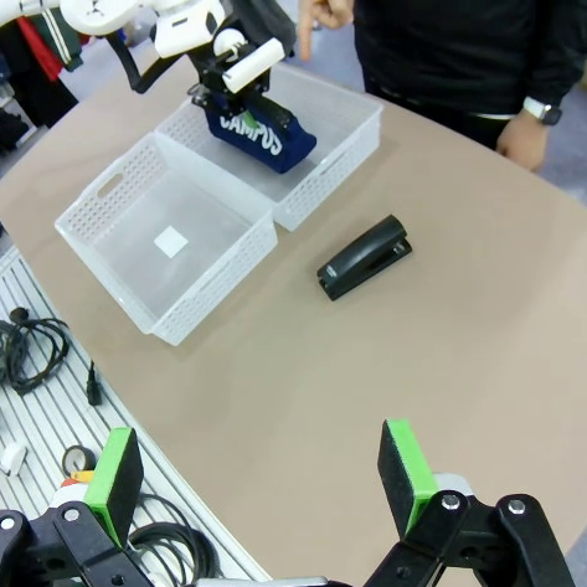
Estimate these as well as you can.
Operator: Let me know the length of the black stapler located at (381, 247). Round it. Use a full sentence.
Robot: A ruler laid along the black stapler located at (381, 247) would read about 12 cm.
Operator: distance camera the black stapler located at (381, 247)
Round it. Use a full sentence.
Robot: The black stapler located at (381, 247) is at a depth of 49 cm.
